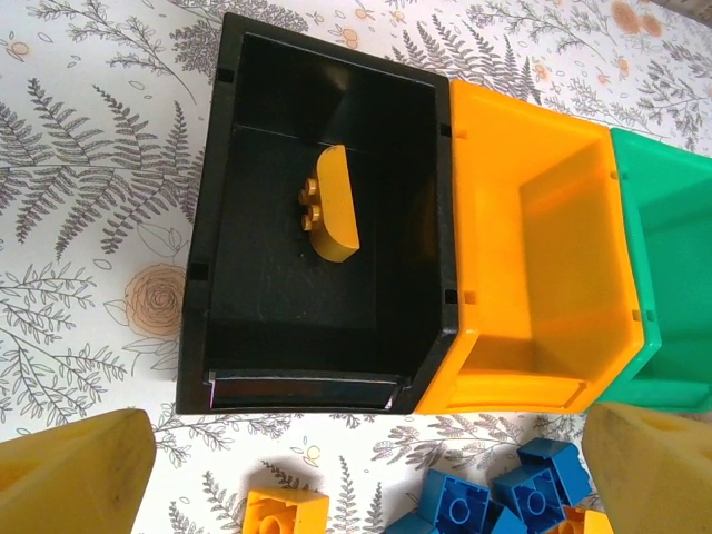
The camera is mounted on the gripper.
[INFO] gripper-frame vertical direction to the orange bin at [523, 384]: down
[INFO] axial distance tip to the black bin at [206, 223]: 9.2 centimeters
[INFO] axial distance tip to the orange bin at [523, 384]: 12.4 centimeters
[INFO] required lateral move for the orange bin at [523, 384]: right
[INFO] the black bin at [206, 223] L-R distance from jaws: 6.3 centimeters to the left
